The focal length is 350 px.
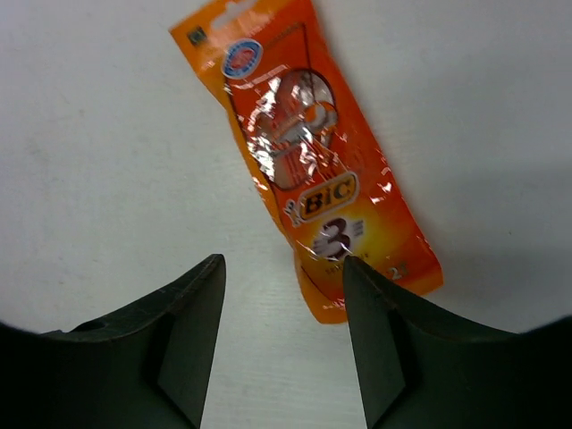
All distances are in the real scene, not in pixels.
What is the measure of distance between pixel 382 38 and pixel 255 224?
123 millimetres

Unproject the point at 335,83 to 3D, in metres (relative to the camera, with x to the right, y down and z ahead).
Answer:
(0.025, -0.064, 0.173)

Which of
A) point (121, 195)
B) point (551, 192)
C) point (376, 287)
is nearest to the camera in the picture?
point (376, 287)

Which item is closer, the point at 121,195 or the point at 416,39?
the point at 416,39

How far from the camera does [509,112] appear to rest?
16.4 centimetres

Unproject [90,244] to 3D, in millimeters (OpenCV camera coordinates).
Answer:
(-143, 23, 258)

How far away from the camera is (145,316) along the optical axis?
3.20 inches

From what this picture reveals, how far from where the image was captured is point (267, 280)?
0.21 m

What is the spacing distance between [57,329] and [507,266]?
1.037ft

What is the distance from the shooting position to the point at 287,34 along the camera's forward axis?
176 millimetres

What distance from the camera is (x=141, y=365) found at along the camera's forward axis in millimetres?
68

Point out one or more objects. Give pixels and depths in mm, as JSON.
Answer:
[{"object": "table", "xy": [89, 134], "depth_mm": 249}]

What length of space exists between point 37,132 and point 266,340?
0.761ft

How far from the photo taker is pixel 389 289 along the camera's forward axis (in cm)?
10.0

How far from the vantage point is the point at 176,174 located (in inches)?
8.96

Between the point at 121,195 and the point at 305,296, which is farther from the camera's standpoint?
the point at 121,195

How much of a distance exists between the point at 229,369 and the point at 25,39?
0.28 metres

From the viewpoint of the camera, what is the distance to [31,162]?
0.887 feet
